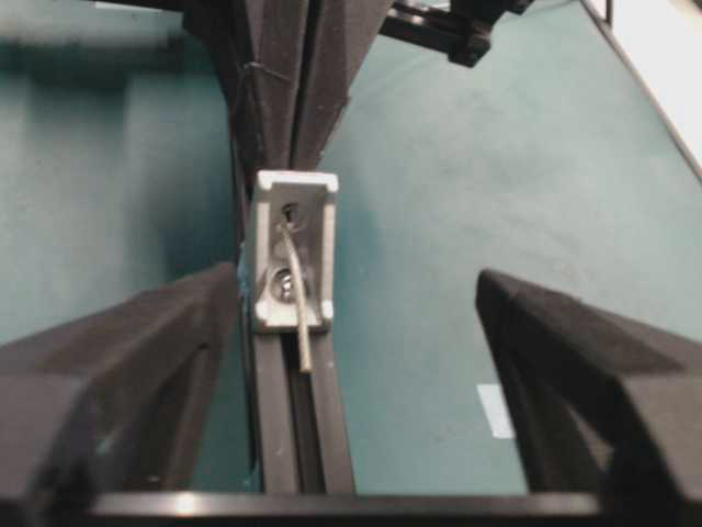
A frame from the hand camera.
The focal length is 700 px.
The distance from the camera to the spot at pixel (602, 213) comes out to 27.7 cm.
The spot at pixel (442, 401) sits 20.6 cm from the camera.
distance from the spot at pixel (694, 212) to the spot at pixel (20, 370) is roughly 27.7 cm
The camera is separated from the spot at pixel (399, 422) by 19.9 cm.
Looking at the spot at pixel (20, 370) and the spot at pixel (123, 101), what sits nearer the lens is the spot at pixel (20, 370).
